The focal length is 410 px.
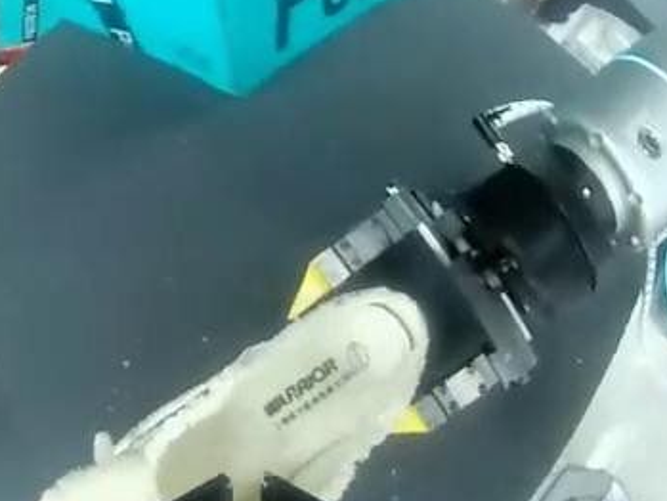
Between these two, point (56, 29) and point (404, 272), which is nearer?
point (404, 272)

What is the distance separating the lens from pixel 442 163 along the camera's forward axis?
0.325m

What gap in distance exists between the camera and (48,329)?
0.238 m

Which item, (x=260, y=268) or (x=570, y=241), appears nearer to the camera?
(x=570, y=241)

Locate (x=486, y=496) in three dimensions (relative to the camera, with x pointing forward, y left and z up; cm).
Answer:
(24.1, -12.2, -16.7)

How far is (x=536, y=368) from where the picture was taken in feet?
0.915

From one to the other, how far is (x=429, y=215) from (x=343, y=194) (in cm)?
8.7

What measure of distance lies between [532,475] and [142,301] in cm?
32.2

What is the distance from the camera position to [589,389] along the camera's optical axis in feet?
0.923

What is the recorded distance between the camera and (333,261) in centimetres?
23.4

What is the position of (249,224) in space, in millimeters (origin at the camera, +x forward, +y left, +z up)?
(284, 59, 19)

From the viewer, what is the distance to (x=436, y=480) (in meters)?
0.241

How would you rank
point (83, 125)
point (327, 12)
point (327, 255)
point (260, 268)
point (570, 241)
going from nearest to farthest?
point (570, 241) → point (327, 255) → point (260, 268) → point (83, 125) → point (327, 12)

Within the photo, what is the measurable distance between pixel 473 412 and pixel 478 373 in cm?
6.2

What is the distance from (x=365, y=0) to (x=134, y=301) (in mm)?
367

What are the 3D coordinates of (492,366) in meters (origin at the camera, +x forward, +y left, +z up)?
(0.213, -0.093, -0.060)

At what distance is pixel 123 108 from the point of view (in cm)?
31.0

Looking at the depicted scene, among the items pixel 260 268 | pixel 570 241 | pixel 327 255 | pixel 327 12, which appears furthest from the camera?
pixel 327 12

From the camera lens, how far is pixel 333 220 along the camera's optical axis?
0.293 meters

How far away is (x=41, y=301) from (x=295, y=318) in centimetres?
19.5

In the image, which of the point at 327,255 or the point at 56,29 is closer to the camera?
the point at 327,255

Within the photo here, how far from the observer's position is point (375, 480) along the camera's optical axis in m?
0.236

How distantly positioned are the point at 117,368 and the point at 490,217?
0.243 m
